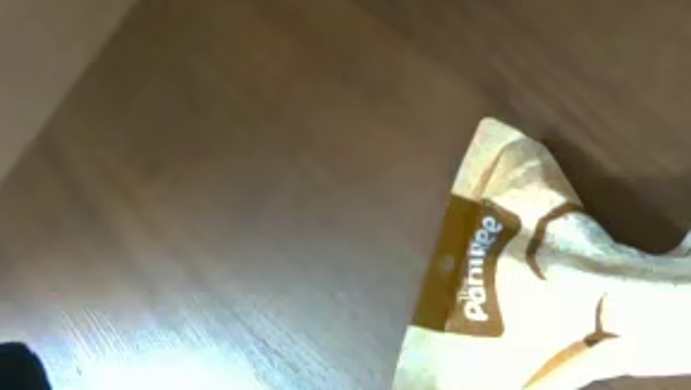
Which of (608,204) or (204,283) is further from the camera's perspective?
(204,283)

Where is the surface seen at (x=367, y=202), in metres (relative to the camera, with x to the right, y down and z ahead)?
(0.014, 0.004, 0.465)

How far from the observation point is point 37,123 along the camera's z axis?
614 millimetres

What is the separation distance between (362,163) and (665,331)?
206 millimetres

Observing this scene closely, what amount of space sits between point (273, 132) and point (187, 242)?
0.09m

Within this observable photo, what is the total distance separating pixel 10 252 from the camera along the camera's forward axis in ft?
2.00

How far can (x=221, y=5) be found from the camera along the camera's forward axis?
0.56 meters

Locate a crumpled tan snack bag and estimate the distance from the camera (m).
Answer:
(615, 307), 0.345 m

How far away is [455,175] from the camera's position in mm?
439

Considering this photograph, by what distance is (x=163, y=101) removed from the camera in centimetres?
56.4

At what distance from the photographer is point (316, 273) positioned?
1.552 ft

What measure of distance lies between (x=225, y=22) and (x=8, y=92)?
0.16m

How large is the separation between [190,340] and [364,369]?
123 mm

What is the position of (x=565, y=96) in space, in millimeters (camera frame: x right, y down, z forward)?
(121, -54, 414)

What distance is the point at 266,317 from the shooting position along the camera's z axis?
485 millimetres

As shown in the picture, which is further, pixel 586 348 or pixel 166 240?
pixel 166 240

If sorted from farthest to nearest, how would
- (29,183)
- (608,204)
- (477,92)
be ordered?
1. (29,183)
2. (477,92)
3. (608,204)

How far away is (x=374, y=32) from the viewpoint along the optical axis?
1.598 feet
